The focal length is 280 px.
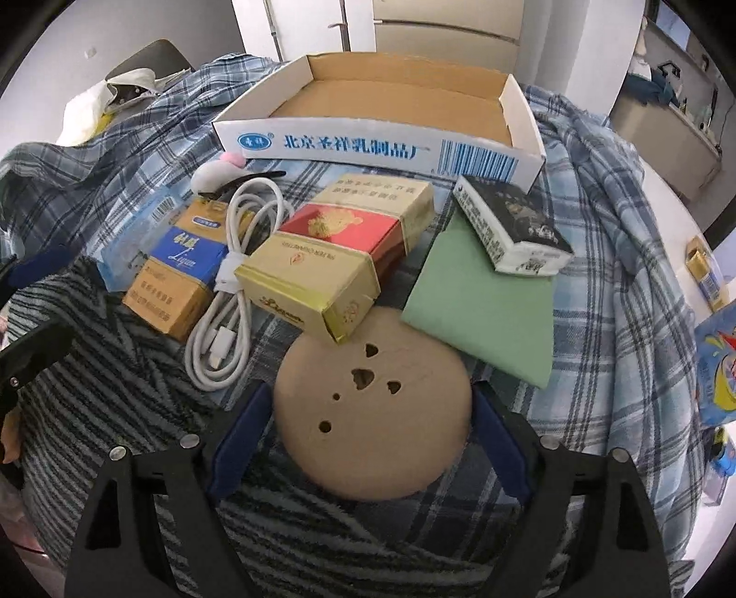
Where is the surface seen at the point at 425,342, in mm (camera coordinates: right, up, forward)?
(24, -14, 112)

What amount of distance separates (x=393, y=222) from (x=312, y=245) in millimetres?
34

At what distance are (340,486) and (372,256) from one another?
0.287ft

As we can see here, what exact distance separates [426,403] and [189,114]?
1.294 feet

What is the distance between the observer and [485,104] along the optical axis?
224 millimetres

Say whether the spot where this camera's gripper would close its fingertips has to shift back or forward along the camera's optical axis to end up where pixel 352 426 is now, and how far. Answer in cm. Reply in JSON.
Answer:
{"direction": "back", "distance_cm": 3.2}

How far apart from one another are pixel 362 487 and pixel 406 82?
359 mm

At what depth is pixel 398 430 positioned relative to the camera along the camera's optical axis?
9.5 cm

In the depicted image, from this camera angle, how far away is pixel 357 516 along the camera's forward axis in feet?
0.317

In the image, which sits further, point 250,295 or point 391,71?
point 391,71

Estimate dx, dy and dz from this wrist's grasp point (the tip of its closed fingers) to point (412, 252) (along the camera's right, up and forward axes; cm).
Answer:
(2.3, 6.6, 2.0)

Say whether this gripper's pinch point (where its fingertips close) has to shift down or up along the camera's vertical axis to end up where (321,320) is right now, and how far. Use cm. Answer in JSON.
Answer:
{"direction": "up", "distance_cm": 3.2}

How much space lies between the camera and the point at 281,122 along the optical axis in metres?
0.154

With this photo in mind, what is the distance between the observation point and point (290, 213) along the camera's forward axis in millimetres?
146

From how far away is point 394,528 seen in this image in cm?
9.3

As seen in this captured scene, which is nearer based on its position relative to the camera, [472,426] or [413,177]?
[472,426]

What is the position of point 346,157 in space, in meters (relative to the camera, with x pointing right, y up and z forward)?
(-0.014, 0.103, 0.176)

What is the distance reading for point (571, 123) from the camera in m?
0.173

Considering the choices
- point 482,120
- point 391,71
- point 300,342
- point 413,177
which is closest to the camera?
point 300,342

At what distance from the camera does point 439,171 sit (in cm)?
16.6

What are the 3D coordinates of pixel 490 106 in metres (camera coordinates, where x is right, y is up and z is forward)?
(0.131, 0.212, 0.222)

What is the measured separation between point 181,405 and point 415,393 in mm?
101

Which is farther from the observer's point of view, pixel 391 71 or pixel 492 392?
pixel 391 71

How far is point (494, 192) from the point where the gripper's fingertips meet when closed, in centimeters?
12.1

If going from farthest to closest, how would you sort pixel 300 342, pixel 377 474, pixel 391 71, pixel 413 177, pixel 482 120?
pixel 391 71 → pixel 482 120 → pixel 413 177 → pixel 300 342 → pixel 377 474

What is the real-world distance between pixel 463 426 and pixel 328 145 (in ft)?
0.598

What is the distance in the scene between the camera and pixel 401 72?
234 millimetres
